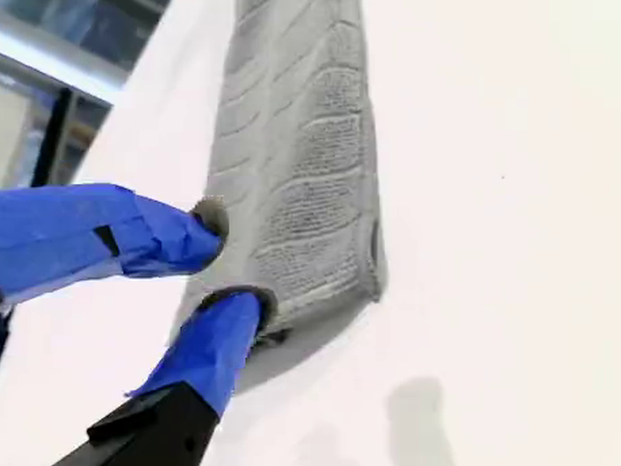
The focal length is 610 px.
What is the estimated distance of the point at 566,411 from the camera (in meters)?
0.144

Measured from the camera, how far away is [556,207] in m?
0.164

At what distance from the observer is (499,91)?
7.34 inches

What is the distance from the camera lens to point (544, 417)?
0.147 m

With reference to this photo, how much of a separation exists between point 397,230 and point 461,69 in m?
0.057

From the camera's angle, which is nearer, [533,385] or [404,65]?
[533,385]

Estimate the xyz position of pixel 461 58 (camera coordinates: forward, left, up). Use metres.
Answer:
(0.201, -0.049, 0.056)

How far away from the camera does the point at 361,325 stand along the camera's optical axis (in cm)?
18.4

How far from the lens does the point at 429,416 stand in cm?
16.3

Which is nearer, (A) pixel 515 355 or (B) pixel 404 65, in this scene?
(A) pixel 515 355

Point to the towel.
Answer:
[303,144]

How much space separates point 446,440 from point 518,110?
9.5 cm

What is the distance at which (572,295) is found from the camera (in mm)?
153

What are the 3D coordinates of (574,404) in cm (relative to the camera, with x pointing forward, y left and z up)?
(14.3, -6.1, -3.9)

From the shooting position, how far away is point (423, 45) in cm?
21.5

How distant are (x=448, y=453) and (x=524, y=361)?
0.030m

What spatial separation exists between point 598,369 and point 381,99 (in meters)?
0.116
